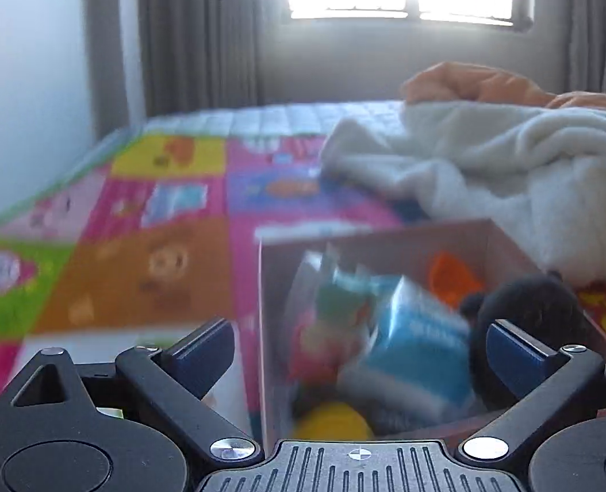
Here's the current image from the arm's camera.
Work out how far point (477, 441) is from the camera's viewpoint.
2.5 inches
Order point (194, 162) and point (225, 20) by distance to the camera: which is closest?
Point (194, 162)
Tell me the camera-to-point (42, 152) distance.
31.3 inches
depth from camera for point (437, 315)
9.5 inches
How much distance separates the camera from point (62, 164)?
35.6 inches
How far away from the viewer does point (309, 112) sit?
43.7 inches
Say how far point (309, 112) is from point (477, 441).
44.0 inches
